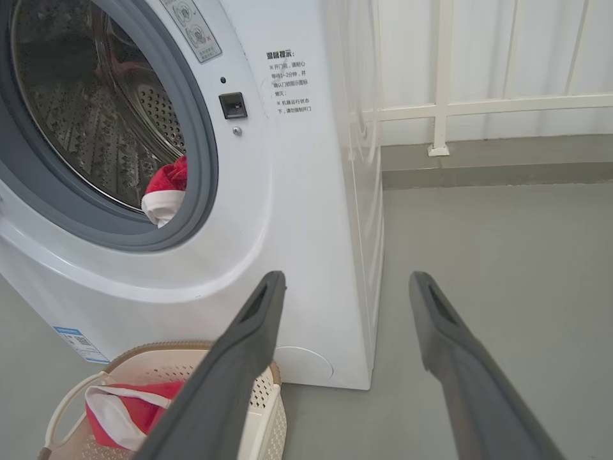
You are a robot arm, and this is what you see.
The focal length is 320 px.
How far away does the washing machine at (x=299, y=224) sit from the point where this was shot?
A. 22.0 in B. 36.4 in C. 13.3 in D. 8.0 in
C

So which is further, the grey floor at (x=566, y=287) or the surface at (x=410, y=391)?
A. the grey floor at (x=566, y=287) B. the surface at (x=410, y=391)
A

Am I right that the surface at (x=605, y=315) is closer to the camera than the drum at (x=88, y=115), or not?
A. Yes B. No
A

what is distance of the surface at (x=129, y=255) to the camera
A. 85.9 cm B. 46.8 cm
B

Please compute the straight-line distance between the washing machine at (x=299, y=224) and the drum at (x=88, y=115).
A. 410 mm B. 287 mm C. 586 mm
C

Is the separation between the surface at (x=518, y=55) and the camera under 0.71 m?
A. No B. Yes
A

